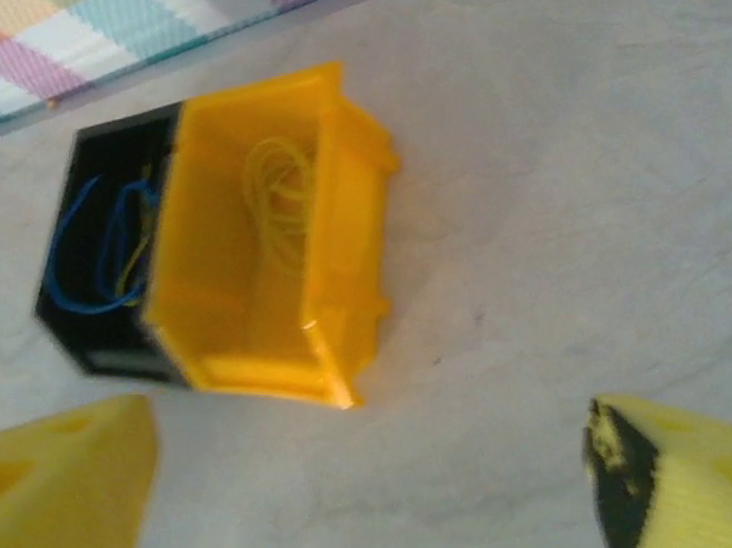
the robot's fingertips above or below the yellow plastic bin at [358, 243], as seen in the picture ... below
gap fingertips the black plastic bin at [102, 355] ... 0.356 metres
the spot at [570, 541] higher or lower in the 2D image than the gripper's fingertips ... lower
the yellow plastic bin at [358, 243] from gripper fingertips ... 0.223 metres
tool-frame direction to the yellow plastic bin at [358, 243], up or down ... down
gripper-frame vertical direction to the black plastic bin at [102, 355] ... down
